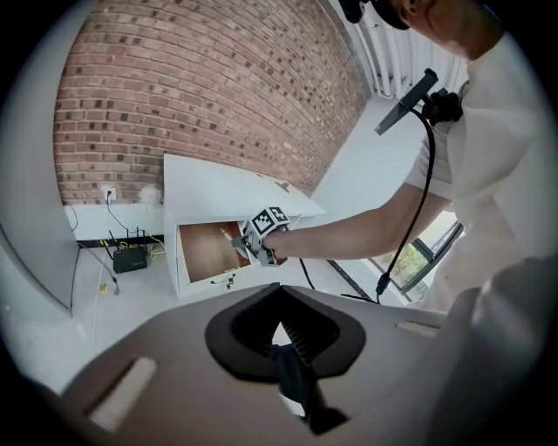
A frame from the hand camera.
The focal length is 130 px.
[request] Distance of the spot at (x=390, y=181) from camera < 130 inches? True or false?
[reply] true
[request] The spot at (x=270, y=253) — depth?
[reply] 13.7 inches
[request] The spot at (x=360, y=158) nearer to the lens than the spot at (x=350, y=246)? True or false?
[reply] false
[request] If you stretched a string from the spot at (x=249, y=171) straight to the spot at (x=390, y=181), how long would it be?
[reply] 66.6 inches
